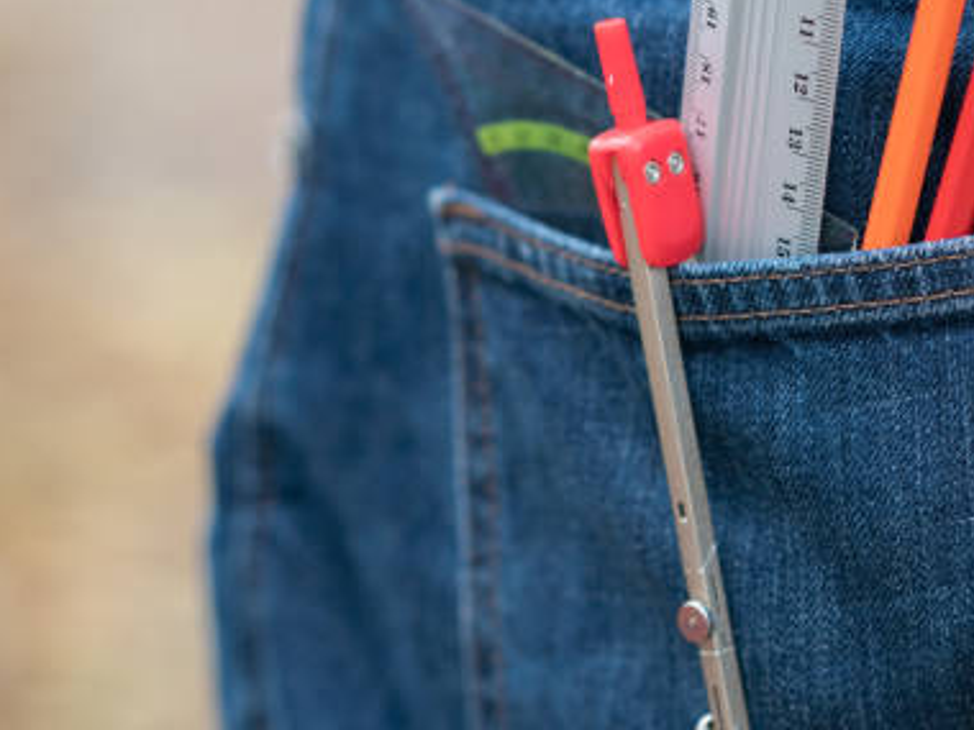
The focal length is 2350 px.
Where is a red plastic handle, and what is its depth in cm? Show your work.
Pixel: (644, 165)
Endpoints: (606, 21), (670, 265)
Size in the image = sqrt((670 - 606)**2 + (265 - 21)**2) = 252 px
Physical size ~ 4.6 cm
Distance from the camera = focal length * physical size / size in the image = 2350 * 4.6 / 252 = 42.9 cm
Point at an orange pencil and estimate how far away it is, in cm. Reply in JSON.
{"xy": [929, 60], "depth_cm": 41.5}
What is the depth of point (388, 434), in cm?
59.2
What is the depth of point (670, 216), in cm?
43.2
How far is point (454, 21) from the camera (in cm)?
51.2
